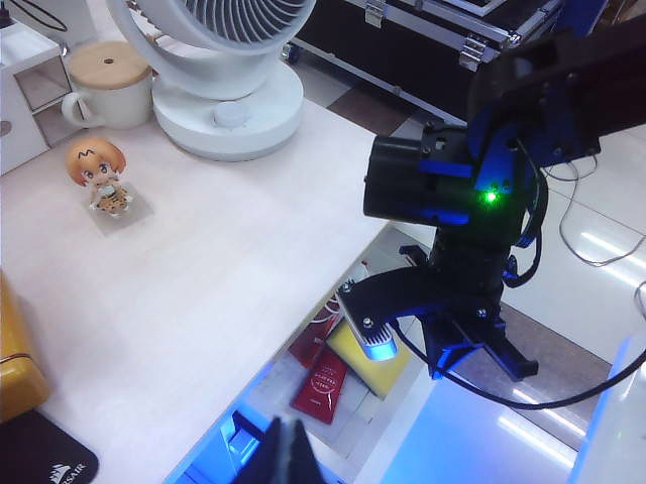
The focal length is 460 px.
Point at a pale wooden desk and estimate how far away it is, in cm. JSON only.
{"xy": [222, 263], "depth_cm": 52.0}
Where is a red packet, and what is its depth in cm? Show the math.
Location: (321, 387)
Endpoints: (309, 416), (338, 358)
Size in pixels = sqrt((338 - 309)**2 + (416 - 358)**2) = 65 px
Actual size ~ 8.1 cm
Depth = focal length * actual size / size in pixels = 460 * 8.1 / 65 = 57.3 cm
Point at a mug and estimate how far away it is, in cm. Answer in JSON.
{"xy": [100, 85], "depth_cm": 57.3}
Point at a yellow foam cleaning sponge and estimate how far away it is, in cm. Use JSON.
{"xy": [375, 369], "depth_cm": 59.3}
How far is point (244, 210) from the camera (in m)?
0.57
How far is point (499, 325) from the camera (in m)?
0.35
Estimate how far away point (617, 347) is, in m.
1.39
